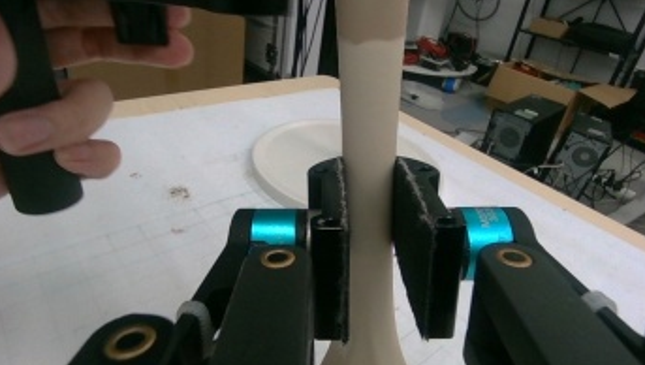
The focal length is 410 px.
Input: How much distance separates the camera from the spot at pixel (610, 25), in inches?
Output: 102.7
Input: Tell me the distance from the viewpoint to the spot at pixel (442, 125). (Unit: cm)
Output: 219.4
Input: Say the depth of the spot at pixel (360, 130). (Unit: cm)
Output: 8.4
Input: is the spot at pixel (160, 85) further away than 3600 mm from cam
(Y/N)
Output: N
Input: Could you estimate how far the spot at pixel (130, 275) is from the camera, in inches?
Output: 11.3
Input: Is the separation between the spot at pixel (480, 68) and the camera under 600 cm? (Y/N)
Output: Y
